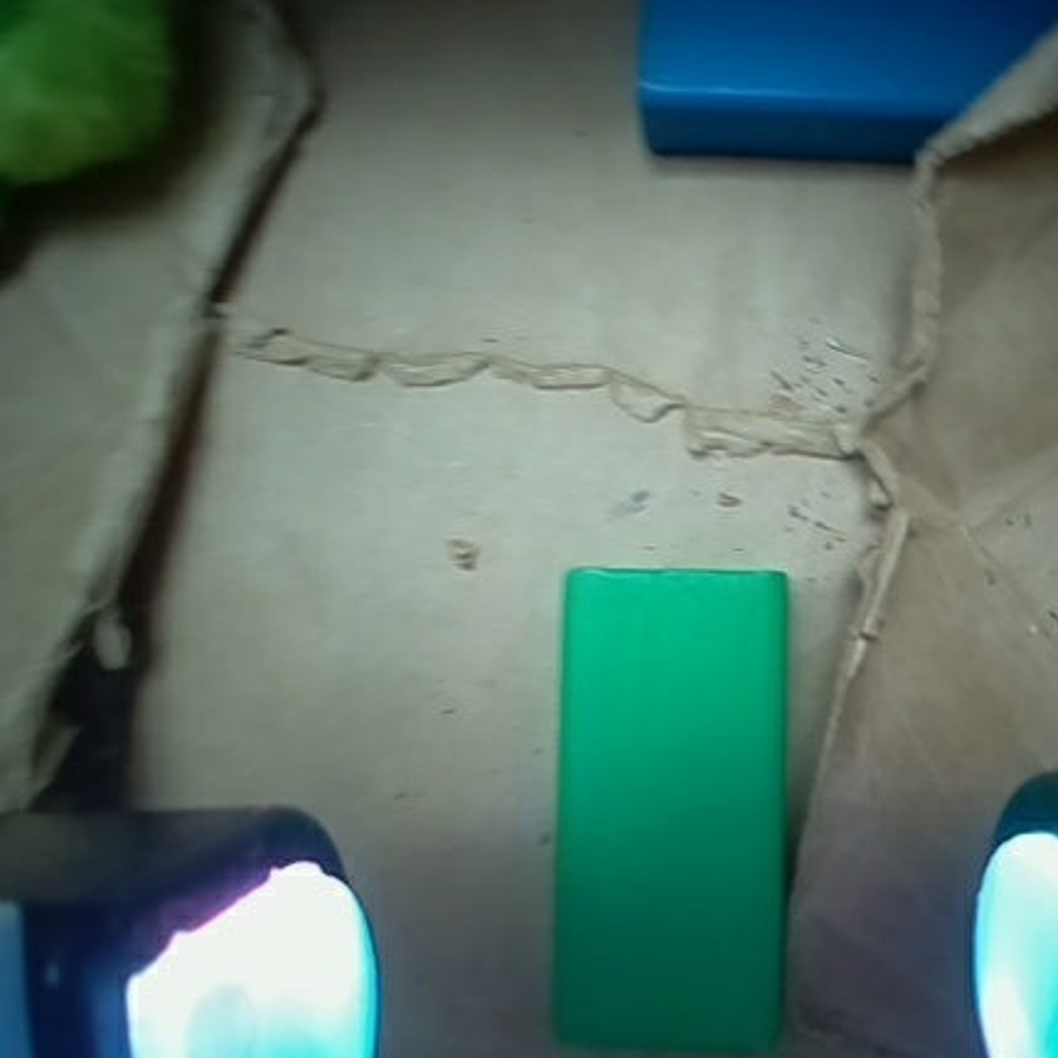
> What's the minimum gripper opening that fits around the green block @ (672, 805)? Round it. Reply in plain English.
About 3 cm across.
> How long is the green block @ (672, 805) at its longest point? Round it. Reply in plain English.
Probably 6 cm.
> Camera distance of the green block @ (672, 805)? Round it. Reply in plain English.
That's 10 cm.
